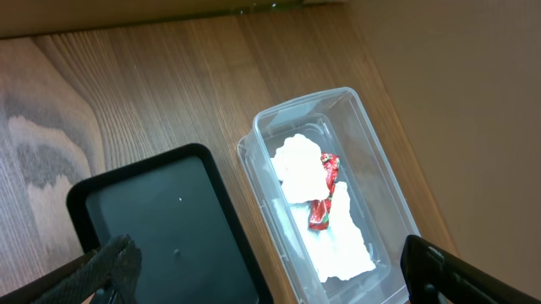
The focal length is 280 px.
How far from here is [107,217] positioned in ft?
1.210

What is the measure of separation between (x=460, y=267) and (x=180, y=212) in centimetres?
38.4

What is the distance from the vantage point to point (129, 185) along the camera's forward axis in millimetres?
387

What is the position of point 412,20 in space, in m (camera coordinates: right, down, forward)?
(0.265, -0.247, 0.508)

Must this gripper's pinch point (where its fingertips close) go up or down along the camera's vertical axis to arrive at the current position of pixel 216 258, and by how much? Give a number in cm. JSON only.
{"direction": "down", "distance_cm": 12.3}

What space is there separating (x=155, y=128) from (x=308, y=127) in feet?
0.855

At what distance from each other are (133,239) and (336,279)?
0.320 meters

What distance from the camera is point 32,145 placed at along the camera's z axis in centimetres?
36.1

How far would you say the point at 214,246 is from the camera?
1.331 feet

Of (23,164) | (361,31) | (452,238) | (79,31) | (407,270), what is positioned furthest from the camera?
(361,31)

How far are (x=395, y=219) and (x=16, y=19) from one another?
61.3 centimetres

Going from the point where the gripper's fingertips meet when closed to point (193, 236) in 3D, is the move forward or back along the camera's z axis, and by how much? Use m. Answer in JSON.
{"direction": "forward", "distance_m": 0.304}

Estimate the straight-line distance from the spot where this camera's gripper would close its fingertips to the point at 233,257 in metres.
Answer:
0.344

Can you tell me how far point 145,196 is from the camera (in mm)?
391

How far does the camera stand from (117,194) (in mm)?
379

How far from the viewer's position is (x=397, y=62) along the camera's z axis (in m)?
0.562

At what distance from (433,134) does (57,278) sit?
60.8cm

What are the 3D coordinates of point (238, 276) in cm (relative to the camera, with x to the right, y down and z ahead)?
(-4.8, 18.5, 40.8)

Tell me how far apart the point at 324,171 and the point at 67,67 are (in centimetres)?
42.4

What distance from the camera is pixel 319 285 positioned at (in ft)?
1.125

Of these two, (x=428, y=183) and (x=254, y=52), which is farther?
(x=428, y=183)

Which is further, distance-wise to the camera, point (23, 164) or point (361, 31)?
point (361, 31)

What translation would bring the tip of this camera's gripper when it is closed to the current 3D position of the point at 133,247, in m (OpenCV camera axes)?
(-0.046, -0.001, -0.002)

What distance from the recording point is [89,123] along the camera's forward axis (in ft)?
1.280

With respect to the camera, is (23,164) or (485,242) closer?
(23,164)

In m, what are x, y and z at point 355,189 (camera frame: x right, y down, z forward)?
(0.156, 0.068, 0.506)

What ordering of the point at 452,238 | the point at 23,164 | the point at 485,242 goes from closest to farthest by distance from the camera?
the point at 23,164 → the point at 485,242 → the point at 452,238
